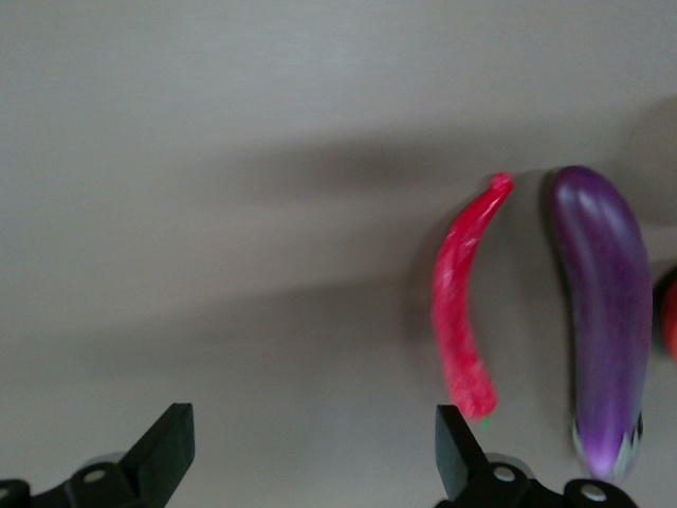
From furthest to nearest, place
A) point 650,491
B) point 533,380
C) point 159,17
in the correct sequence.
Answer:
point 650,491
point 533,380
point 159,17

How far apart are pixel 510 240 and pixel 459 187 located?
0.155 ft

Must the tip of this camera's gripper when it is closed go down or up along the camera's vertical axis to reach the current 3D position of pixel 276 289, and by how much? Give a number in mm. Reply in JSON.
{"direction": "up", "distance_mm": 43}

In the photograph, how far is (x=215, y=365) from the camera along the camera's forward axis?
0.278 meters

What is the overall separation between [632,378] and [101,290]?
1.105 ft

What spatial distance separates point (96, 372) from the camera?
0.919 feet

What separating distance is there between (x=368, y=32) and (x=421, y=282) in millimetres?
144

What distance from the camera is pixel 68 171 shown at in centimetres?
23.3

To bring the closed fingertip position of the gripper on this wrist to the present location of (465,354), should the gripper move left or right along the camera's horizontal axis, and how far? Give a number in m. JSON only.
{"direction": "right", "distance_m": 0.088}

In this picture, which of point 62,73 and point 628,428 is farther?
point 628,428

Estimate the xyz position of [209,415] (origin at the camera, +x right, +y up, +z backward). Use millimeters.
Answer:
(-95, -113, -293)

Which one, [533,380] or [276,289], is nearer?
[276,289]

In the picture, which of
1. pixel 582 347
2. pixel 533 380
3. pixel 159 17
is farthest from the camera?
pixel 533 380

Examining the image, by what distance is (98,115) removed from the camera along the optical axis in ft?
0.728

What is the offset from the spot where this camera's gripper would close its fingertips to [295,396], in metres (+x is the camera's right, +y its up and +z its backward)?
(-0.022, -0.034, -0.123)

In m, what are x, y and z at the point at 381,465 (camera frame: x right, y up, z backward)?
(0.030, -0.156, -0.309)

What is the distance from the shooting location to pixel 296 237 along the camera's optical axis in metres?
0.247

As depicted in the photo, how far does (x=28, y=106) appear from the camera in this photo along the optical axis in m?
0.221

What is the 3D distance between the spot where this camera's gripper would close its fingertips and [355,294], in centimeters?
10.6

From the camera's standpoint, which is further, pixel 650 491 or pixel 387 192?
pixel 650 491

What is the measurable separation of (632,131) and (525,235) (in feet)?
0.259

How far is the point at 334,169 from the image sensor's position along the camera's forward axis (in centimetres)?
23.3

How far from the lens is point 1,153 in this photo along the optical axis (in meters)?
0.229

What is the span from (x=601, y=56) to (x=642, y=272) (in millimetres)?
119

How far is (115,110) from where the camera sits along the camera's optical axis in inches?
8.71

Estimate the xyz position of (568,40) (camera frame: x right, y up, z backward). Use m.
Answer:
(0.117, 0.112, -0.210)

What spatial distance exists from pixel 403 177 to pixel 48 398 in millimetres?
289
